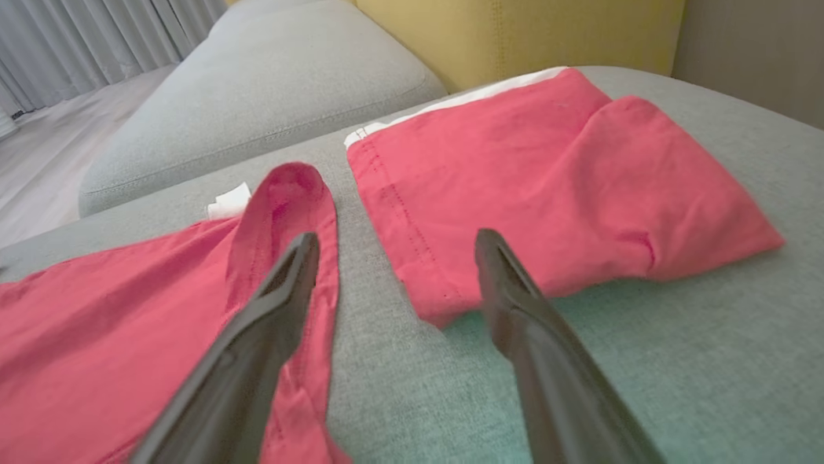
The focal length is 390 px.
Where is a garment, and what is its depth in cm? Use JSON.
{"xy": [553, 163], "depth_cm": 17.7}
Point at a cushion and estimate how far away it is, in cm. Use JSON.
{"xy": [741, 352], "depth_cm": 12.9}
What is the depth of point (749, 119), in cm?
23.4
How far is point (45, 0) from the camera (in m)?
2.746
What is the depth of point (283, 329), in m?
0.081
